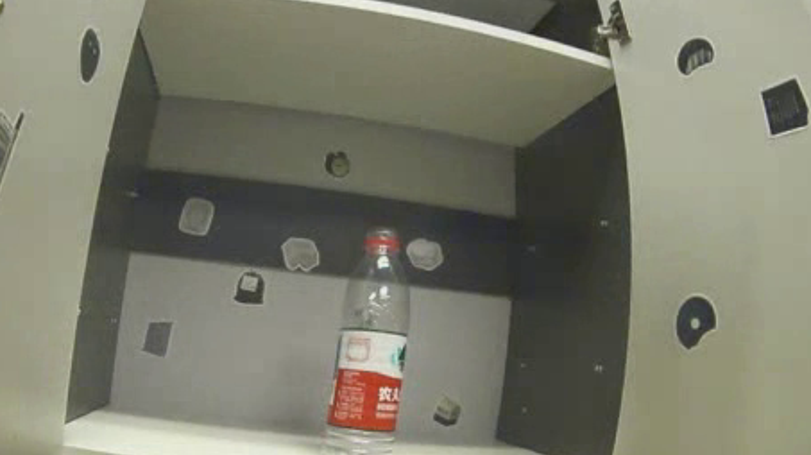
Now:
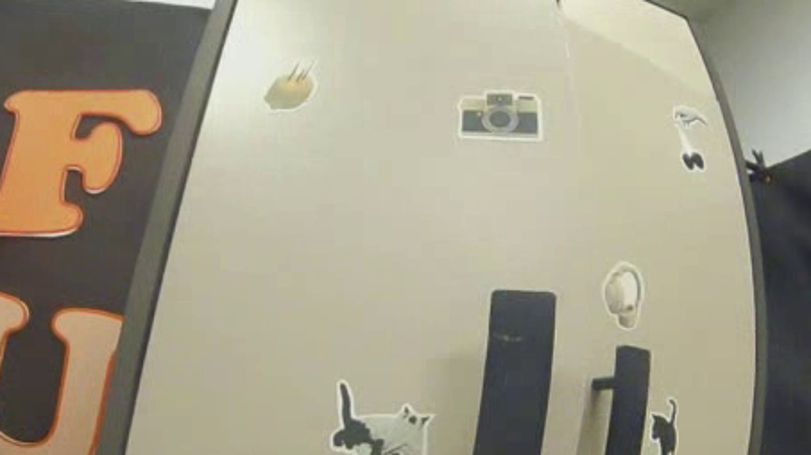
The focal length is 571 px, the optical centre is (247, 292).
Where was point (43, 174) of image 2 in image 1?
hidden
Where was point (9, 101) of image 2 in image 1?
out of view
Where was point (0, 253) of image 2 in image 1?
out of view
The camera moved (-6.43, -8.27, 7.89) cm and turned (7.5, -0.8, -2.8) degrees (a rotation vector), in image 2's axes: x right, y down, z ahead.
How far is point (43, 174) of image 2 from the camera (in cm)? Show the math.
In image 1: hidden, so can't triangulate
Depth ≈ 87.9 cm
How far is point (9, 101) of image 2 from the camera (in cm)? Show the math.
In image 1: out of view, so can't triangulate
Depth ≈ 89.4 cm
